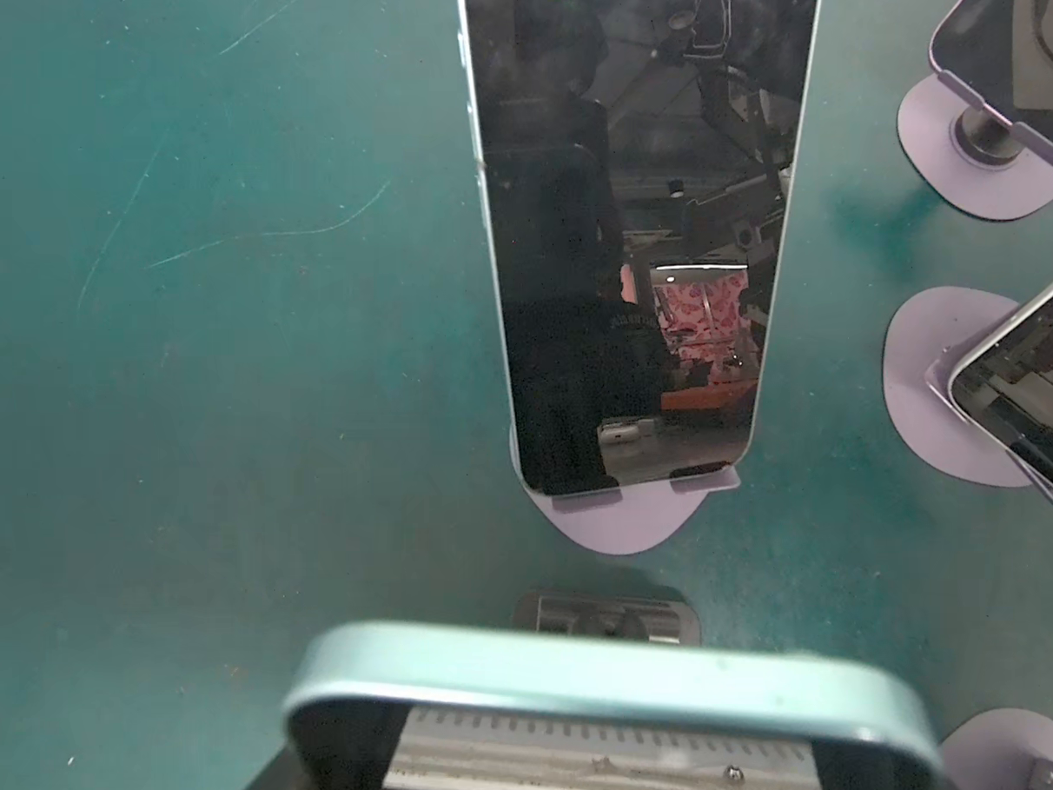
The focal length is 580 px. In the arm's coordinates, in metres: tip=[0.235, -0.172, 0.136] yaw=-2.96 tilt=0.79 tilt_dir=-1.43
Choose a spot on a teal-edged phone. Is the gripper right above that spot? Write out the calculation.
Teal-edged phone: at (611, 667)
Spot straight below the gripper: (564, 650)
Offset right in the picture ≈ 0.001 m
Offset up in the picture ≈ 0.012 m (as if seen from straight overhead; perspective puts the point's pixel below the landing spot)
Picture right, in the arm's axes = (cos(yaw), sin(yaw)) = (cos(-2.96), sin(-2.96)) = (-0.984, -0.181)
Picture up, in the arm's axes = (-sin(yaw), cos(yaw)) = (0.181, -0.984)
Move = offset right × picture right + offset up × picture up = 0.001 × (-0.984, -0.181) + 0.012 × (0.181, -0.984) = (0.001, -0.012) m
Goal = tip + move = (0.235, -0.172) + (0.001, -0.012) = (0.236, -0.184) m
Length of the move = √(0.001² + (-0.012)²) = 0.012 m
Lined up (within 0.02 m)? 0.012 < 0.02, so yes
